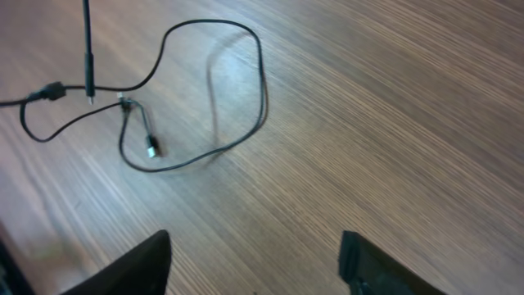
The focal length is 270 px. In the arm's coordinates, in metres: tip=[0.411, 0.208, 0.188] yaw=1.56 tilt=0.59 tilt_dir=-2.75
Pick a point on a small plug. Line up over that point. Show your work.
Small plug: at (153, 147)
Where the gripper would land: (307, 198)
Gap right in the picture ≈ -0.200 m
Gap up in the picture ≈ 0.060 m
Picture right, in the arm's axes = (cos(yaw), sin(yaw)) = (cos(1.56), sin(1.56)) = (0.011, 1.000)
Picture up, in the arm's axes = (-sin(yaw), cos(yaw)) = (-1.000, 0.011)
Move = gap right · picture right + gap up · picture up = -0.200 · (0.011, 1.000) + 0.060 · (-1.000, 0.011) = (-0.062, -0.199) m
Target = tip + move = (0.411, 0.208) + (-0.062, -0.199) = (0.349, 0.009) m
Length of the move = √((-0.062)² + (-0.199)²) = 0.208 m
Lined up to begin with (within 0.02 m)? 0.208 ≥ 0.02, so no
